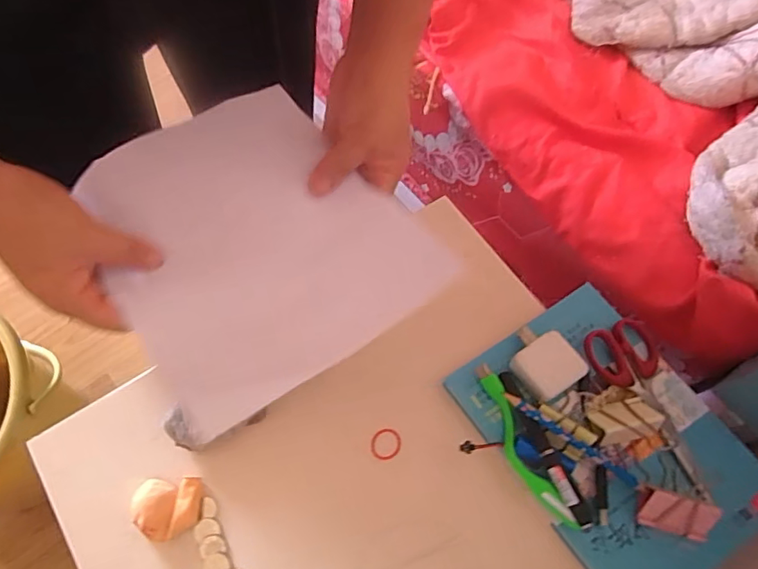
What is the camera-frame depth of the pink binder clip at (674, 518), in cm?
39.0
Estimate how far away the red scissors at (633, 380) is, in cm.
43.6
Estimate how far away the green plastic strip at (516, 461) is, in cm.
41.7
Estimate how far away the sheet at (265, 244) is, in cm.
34.7
